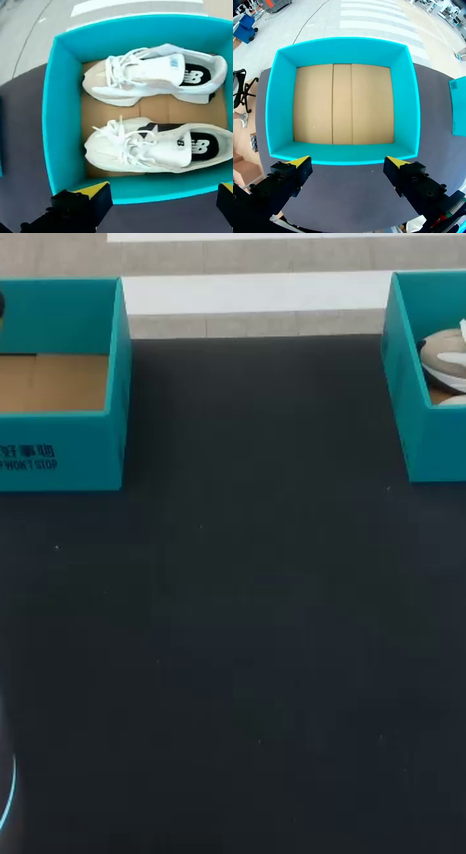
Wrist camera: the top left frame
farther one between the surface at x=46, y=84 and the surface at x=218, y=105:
the surface at x=218, y=105
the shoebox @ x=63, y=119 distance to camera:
11.2 in
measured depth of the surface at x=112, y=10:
47.1 in
